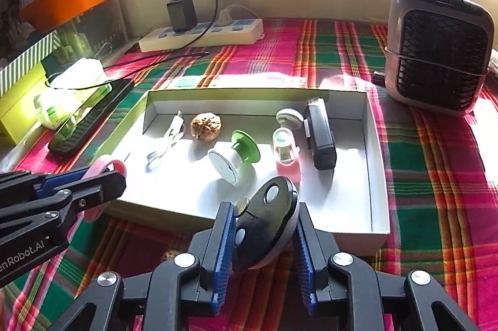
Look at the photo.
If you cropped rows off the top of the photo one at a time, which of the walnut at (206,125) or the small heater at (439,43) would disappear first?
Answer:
the small heater
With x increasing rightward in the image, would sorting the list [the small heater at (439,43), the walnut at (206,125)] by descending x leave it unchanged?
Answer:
yes
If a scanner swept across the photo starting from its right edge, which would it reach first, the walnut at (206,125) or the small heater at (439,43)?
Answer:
the small heater
